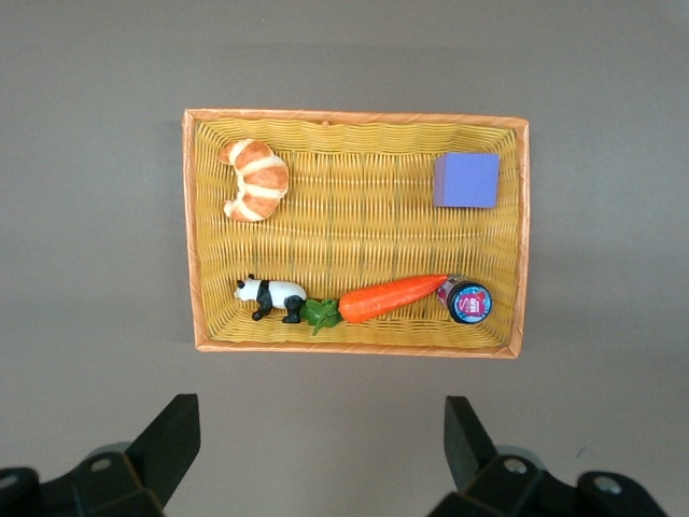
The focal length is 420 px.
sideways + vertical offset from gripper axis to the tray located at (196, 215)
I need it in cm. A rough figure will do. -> 17 cm to the left / 9 cm up
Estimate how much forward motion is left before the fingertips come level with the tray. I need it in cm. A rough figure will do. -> 33 cm
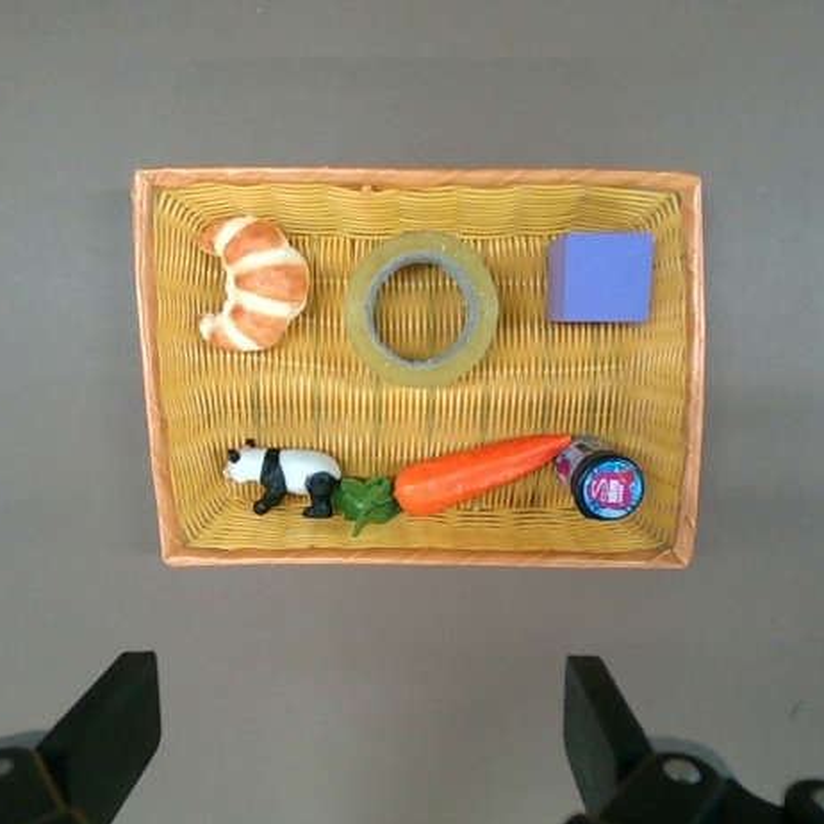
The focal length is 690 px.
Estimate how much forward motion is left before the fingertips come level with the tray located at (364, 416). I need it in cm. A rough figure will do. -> 40 cm
